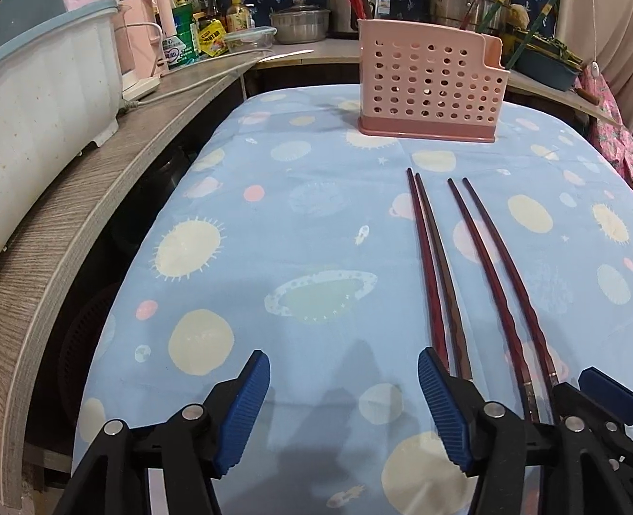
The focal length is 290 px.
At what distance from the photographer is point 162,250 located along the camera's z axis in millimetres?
234

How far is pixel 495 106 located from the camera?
0.286 metres

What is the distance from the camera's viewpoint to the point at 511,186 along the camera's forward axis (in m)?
0.255

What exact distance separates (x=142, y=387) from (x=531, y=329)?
265 mm

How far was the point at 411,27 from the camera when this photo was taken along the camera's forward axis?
22.6cm

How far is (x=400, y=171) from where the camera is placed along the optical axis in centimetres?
27.7

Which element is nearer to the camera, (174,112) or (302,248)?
(302,248)

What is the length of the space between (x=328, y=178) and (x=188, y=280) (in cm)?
15.7

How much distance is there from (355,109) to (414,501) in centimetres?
44.8

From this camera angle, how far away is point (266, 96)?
48.0cm

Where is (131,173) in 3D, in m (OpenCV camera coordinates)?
(-0.170, -0.078, 0.221)

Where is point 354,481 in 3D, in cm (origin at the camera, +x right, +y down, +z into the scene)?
(1.7, 11.3, 11.6)

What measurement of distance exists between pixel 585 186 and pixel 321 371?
1.306ft

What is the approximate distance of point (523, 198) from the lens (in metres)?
0.243

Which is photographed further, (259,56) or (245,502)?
(259,56)

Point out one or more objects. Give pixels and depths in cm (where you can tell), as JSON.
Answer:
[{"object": "pink holder", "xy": [430, 95], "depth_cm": 28.6}, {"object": "tablecloth", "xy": [293, 215], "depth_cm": 24.6}, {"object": "wooden shelf", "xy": [102, 194], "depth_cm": 19.5}, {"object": "pale tub", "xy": [31, 123]}]

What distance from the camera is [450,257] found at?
0.203 m
